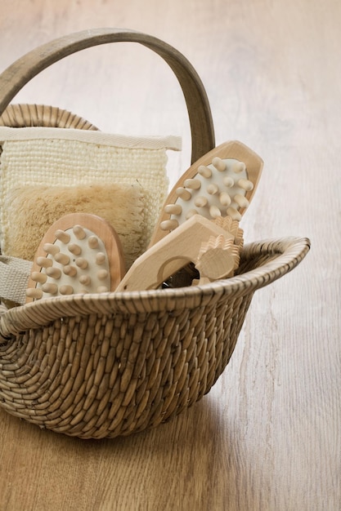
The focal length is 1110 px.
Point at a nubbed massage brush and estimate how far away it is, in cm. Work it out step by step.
Location: (212, 188)
Endpoints: (150, 243), (258, 156)
Span in the image = sqrt((258 - 150)^2 + (243 - 156)^2) = 139 px
True span: about 12.5 cm
Depth = focal length * true span / span in the image = 1110 * 12.5 / 139 = 99.8 cm
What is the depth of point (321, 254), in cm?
133.3
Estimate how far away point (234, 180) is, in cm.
99.5
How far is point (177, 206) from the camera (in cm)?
99.8
